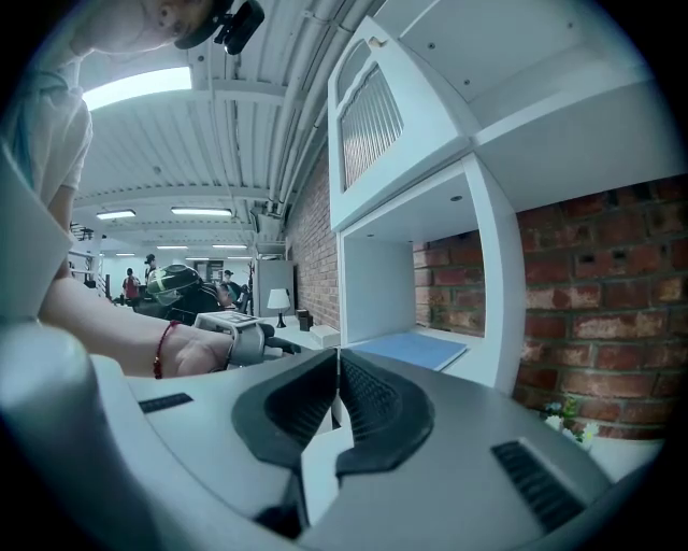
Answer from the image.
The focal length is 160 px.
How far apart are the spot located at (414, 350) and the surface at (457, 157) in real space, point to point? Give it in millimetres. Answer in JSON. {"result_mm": 284}
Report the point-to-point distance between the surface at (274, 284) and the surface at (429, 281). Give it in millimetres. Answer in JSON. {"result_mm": 2118}
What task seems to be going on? A person seems to be moving a hand-held gripper near a white cabinet, but the exact task isn't clear.
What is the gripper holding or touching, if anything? Nothing that can be seen
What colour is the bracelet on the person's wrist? The bracelet is red.
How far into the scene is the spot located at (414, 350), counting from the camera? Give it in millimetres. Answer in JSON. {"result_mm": 256}
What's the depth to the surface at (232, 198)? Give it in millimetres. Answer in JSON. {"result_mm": 2432}
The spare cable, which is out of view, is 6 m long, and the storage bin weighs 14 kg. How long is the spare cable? 6 m
